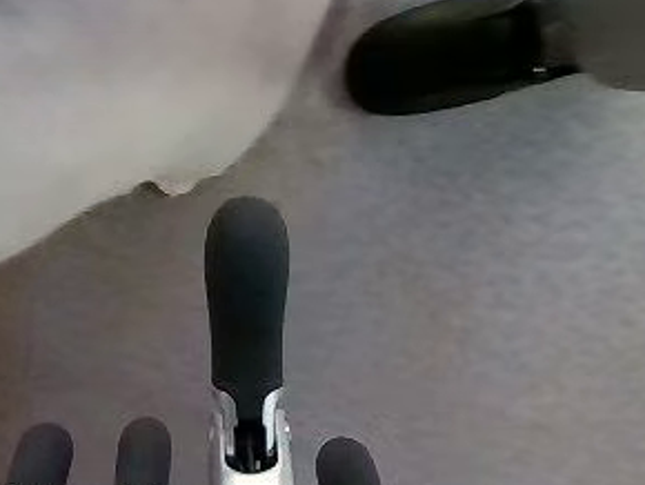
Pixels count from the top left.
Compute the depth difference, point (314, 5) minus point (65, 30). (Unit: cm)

approx. 14.3 cm

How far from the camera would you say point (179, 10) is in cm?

approx. 26.6 cm

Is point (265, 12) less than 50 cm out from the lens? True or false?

true

